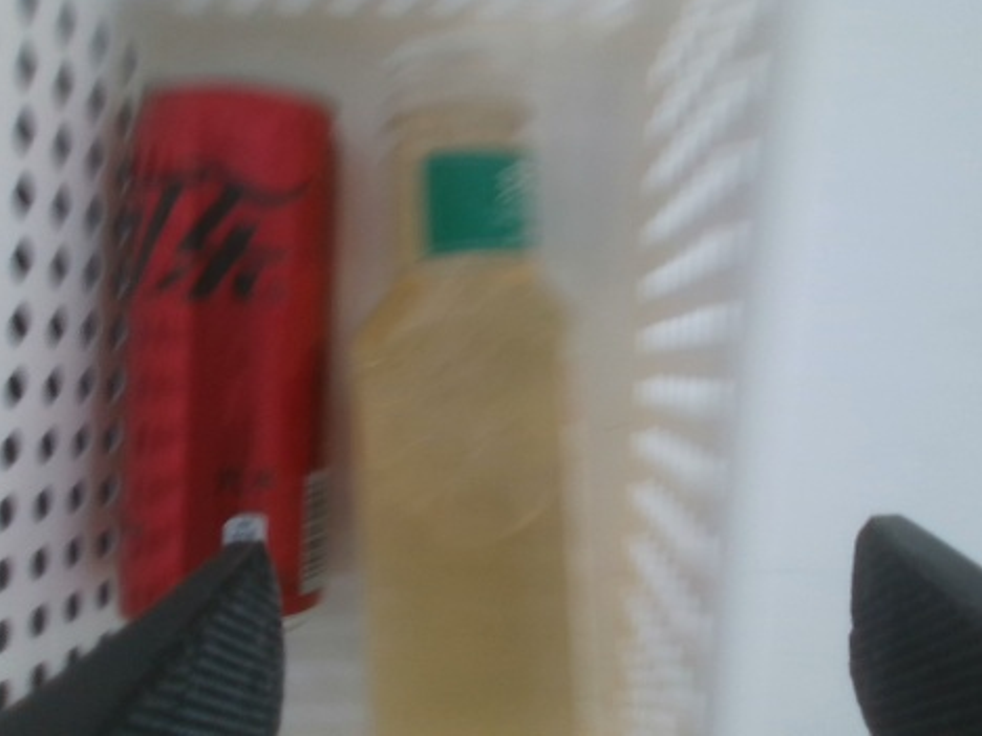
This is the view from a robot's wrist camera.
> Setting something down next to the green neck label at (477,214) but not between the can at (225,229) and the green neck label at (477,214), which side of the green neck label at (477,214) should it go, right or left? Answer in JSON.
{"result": "right"}
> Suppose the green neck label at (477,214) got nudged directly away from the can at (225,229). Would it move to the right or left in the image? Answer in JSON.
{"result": "right"}
